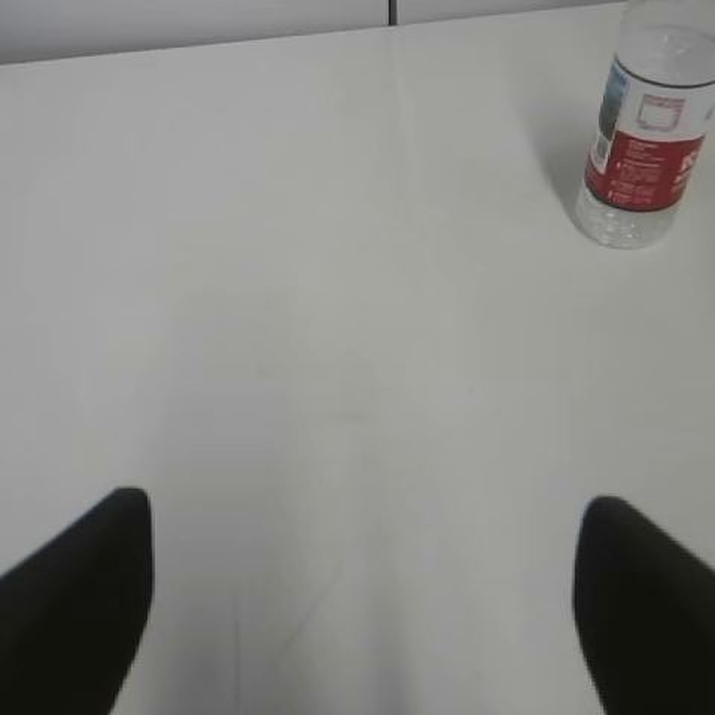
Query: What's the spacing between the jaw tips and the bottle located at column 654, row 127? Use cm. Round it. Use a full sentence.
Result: The Euclidean distance from the gripper fingertips to the bottle located at column 654, row 127 is 36 cm.
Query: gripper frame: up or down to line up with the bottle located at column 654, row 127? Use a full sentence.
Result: To aim directly at the bottle located at column 654, row 127, the end effector must shift, in its own frame, up.
